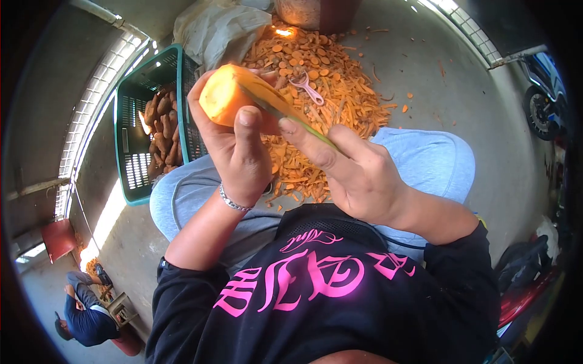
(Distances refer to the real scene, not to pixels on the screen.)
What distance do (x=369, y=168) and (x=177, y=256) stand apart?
0.283 m

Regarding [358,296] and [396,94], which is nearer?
[358,296]

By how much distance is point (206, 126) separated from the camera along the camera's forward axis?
0.143m

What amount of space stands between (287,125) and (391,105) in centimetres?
75.2

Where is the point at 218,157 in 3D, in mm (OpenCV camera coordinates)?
(-66, -22, 154)

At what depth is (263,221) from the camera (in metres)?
0.390

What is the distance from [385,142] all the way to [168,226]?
0.599 metres

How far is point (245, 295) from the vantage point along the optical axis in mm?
191

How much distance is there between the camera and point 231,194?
0.620 ft

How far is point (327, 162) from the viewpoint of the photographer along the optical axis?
14.0 centimetres

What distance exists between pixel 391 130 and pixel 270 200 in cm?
52.7

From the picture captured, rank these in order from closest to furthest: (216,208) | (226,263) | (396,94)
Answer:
1. (216,208)
2. (226,263)
3. (396,94)

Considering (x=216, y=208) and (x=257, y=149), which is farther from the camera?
(x=216, y=208)

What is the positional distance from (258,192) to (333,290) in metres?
0.137

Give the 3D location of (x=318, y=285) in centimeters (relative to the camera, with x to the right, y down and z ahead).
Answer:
(2.8, 11.1, 17.9)

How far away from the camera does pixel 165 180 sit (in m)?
0.306

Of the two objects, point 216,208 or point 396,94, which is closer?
point 216,208

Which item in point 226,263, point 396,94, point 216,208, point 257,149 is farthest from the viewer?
point 396,94

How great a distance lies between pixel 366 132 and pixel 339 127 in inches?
20.64

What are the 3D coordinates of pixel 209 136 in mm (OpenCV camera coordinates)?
(-72, -40, 146)

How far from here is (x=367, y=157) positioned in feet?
0.504

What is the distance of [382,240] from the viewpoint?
312 millimetres

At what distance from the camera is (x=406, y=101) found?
67.0cm
